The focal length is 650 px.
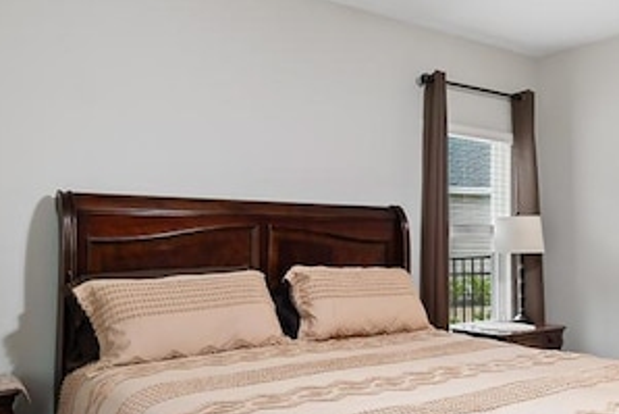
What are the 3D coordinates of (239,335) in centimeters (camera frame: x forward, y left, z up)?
(290, 31, -58)

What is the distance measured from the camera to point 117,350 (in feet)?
8.55

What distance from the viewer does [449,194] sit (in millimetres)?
4701

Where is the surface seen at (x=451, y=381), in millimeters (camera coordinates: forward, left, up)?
(2231, -494, -605)

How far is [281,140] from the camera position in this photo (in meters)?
3.77

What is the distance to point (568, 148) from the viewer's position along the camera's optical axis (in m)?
4.92

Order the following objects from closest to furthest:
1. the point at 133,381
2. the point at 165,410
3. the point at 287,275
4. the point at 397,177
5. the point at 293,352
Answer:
1. the point at 165,410
2. the point at 133,381
3. the point at 293,352
4. the point at 287,275
5. the point at 397,177

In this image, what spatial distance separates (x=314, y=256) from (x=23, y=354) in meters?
1.59

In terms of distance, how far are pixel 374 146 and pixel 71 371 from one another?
2.29m

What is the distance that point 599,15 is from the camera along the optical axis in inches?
166

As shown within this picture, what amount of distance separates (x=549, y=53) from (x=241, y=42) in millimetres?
2674

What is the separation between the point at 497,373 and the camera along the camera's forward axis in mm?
2339

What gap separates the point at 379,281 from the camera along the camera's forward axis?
138 inches

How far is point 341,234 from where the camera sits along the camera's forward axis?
3.86 m

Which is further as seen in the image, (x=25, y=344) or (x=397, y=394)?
(x=25, y=344)

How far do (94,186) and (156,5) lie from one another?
100 centimetres

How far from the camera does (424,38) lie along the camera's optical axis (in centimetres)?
447

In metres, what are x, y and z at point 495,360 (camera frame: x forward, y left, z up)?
(2.59, -0.75, -0.62)

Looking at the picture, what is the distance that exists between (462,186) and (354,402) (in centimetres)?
312

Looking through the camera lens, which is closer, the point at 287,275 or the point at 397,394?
the point at 397,394

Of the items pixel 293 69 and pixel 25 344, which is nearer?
pixel 25 344

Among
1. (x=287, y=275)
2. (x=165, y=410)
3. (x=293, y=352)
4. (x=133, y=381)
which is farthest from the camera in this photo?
(x=287, y=275)

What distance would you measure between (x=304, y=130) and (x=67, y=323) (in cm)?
174
